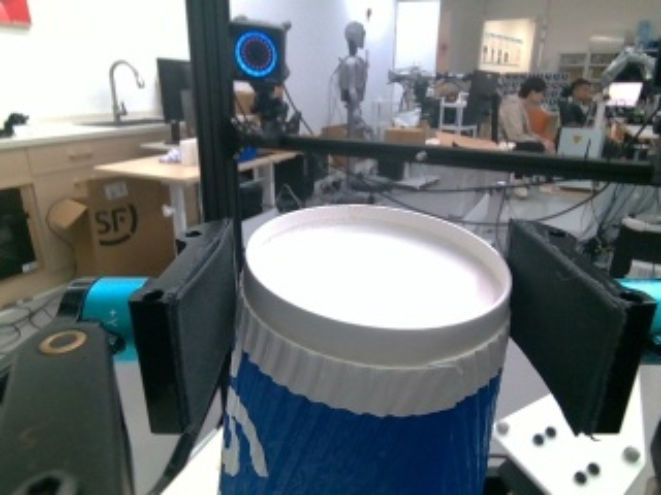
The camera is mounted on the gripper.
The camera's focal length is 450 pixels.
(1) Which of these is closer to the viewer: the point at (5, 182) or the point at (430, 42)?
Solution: The point at (5, 182).
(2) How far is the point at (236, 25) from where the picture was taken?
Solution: 100 centimeters.
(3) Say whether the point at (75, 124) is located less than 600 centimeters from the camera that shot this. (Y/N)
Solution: Y.
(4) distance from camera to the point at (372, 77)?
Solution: 409 centimeters.
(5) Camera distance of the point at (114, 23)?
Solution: 297 centimeters.
